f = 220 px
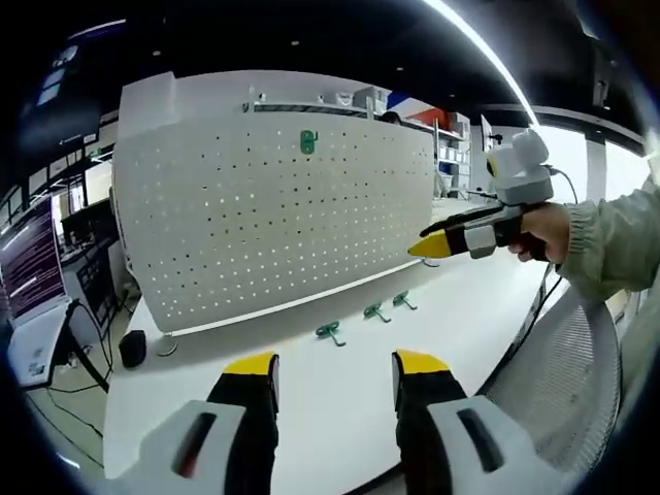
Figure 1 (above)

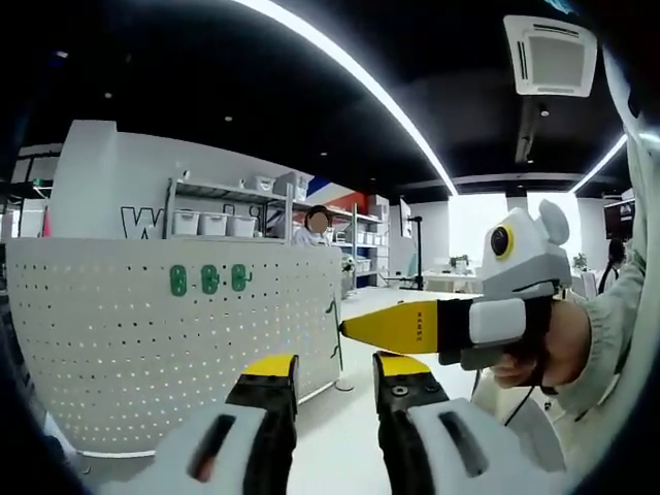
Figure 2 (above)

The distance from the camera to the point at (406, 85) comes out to 179.6 cm.
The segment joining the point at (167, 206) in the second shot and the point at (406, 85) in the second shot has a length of 304.1 cm.
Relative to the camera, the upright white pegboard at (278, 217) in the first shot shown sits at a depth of 36.5 cm.
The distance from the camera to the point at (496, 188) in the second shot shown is 444.0 cm.
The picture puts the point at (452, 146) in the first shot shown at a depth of 377.8 cm.
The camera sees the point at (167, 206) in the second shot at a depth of 195.7 cm.
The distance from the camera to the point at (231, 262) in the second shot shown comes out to 31.6 cm.
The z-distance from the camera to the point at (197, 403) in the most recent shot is 24.1 cm.
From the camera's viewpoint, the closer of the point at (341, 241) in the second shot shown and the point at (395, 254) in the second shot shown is the point at (341, 241) in the second shot shown.
